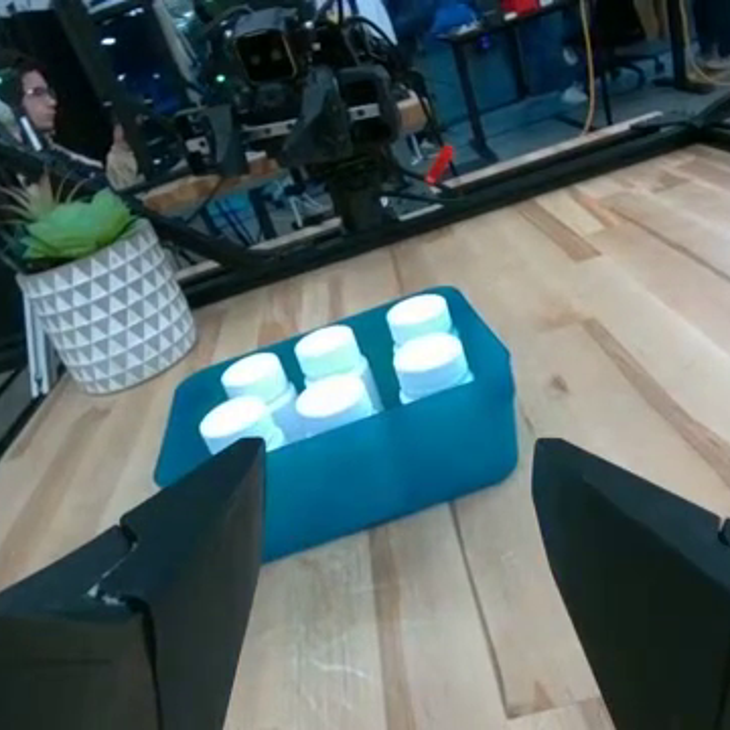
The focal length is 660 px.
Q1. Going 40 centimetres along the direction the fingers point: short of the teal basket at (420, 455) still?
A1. No.

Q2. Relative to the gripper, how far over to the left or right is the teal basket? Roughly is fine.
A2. Right by 2 centimetres.

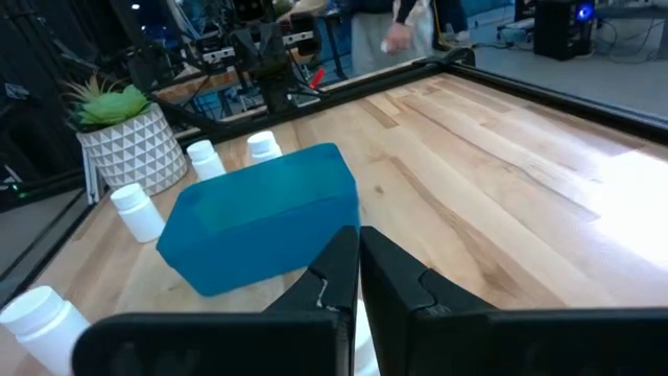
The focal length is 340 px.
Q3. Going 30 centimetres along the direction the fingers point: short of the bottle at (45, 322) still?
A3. No.

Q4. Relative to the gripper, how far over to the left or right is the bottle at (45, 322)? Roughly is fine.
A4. Left by 24 centimetres.

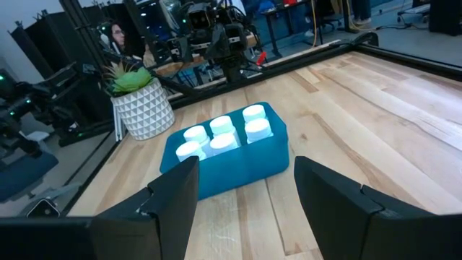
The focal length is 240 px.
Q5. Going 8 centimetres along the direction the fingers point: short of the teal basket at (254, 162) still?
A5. Yes.

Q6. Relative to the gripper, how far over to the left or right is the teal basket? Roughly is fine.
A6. Right by 2 centimetres.

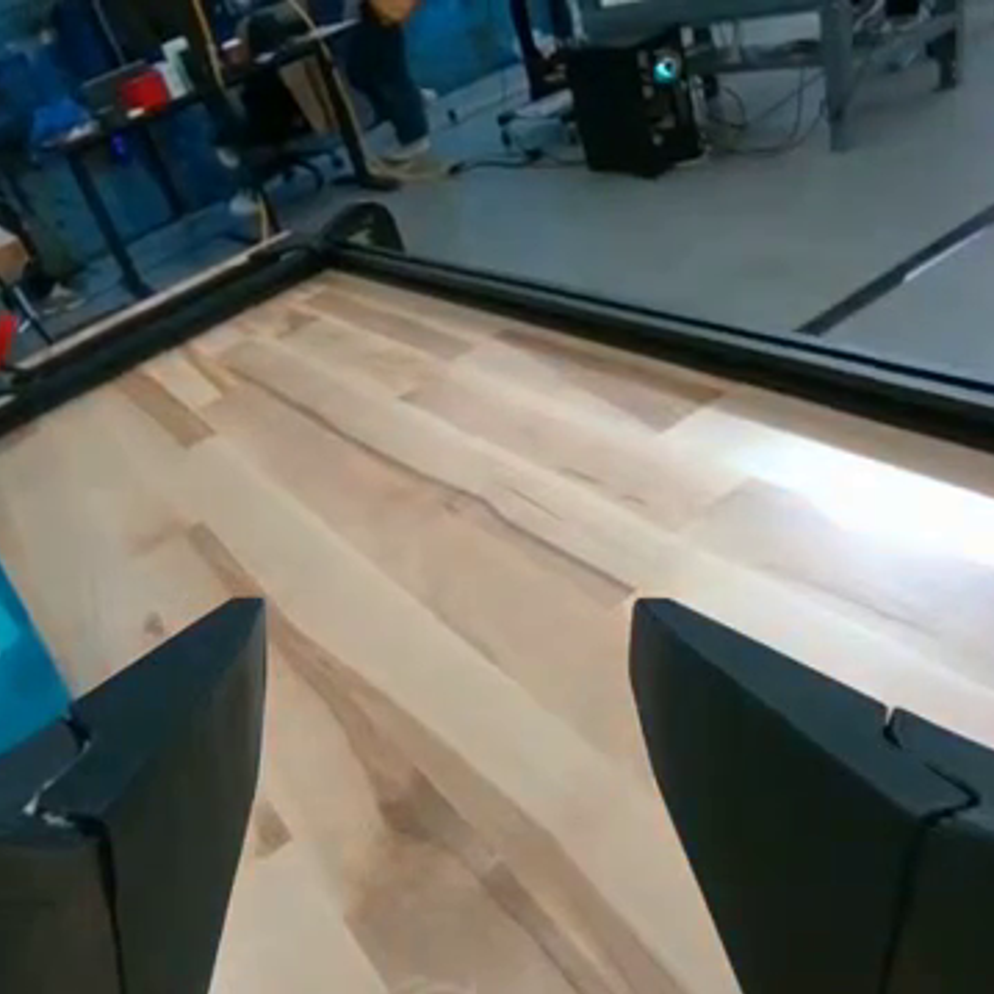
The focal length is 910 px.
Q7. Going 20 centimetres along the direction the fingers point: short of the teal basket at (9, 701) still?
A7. No.

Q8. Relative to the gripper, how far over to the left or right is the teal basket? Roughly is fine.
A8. Left by 13 centimetres.

